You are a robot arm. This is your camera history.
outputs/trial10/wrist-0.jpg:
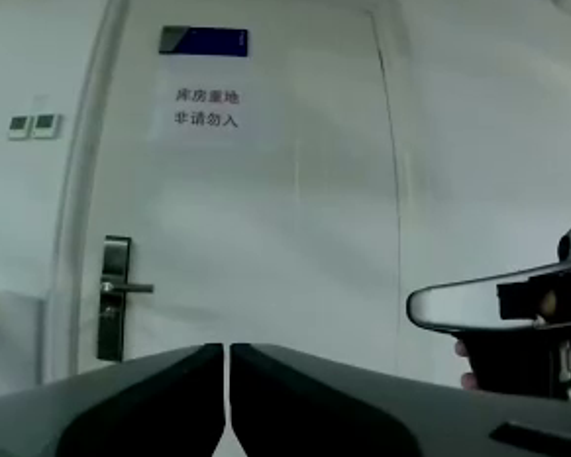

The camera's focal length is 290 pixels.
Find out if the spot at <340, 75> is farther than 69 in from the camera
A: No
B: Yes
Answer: A
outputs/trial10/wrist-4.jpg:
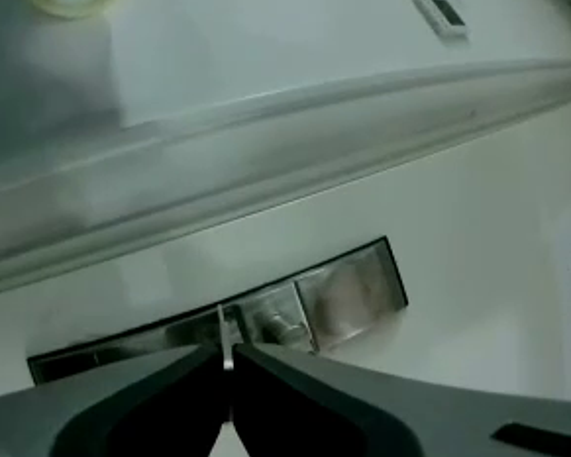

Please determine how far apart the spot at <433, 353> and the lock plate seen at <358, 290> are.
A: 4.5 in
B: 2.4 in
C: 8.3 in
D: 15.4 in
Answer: A
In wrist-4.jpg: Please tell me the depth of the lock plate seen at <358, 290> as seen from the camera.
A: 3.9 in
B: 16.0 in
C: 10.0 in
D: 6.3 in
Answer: C
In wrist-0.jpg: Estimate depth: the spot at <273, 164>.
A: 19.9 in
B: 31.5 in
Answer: B
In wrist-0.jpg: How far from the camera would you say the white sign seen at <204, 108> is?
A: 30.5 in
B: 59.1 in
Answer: A
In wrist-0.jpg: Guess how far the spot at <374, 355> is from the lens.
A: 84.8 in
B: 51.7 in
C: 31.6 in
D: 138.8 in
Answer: C
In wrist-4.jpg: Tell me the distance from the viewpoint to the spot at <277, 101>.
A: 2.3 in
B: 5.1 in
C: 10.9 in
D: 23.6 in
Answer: C
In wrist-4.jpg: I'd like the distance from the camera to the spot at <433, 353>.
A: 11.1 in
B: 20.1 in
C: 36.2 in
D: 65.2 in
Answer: A
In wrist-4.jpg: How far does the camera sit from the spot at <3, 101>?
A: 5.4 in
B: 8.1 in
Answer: B
